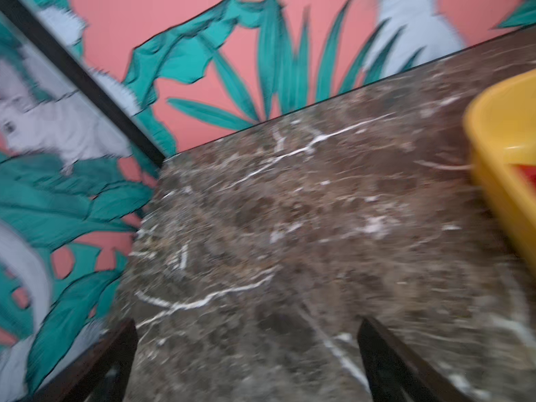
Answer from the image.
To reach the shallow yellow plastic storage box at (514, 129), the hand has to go right.
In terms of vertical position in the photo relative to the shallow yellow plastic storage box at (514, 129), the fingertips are further down.
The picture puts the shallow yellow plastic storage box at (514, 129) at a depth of 9 inches.
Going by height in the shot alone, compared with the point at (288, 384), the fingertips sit higher.
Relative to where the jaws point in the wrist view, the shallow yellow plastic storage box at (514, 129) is 2 inches up.
